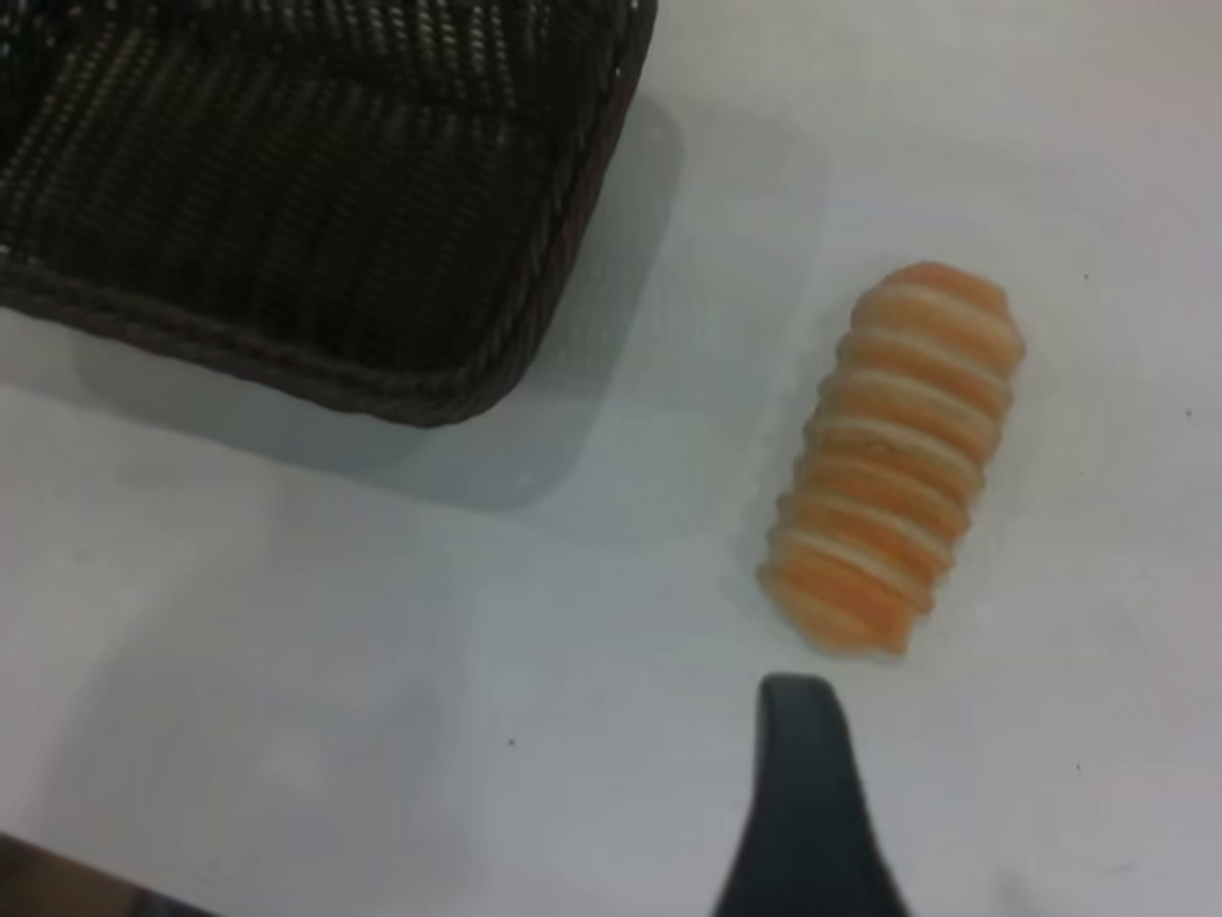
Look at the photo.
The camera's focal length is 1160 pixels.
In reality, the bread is 6.3 cm wide.
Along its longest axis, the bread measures 14.8 cm.
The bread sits 39.4 cm from the camera.
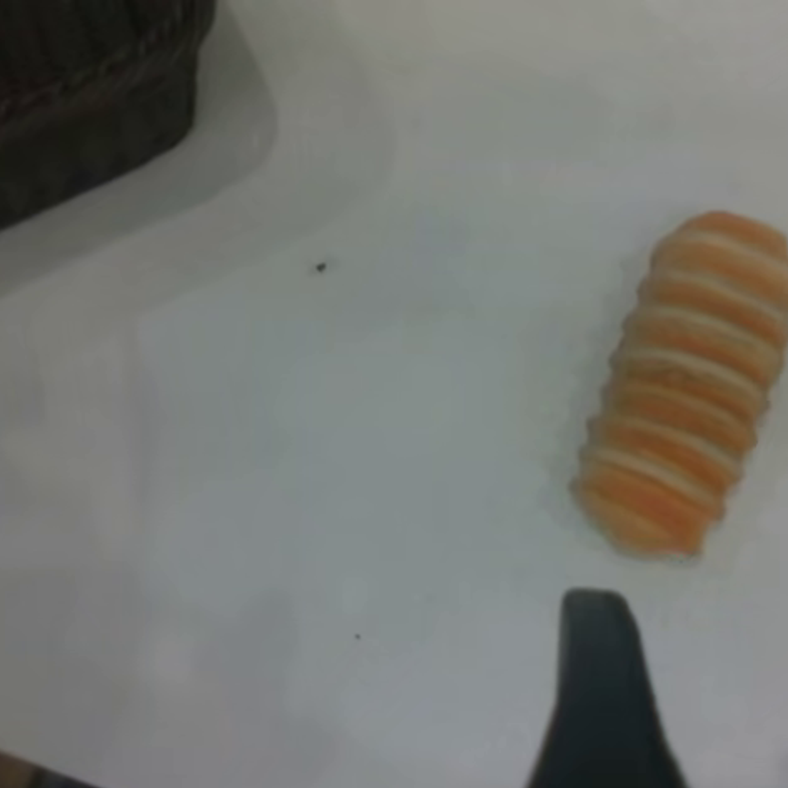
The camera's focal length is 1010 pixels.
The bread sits 38.9 cm from the camera.
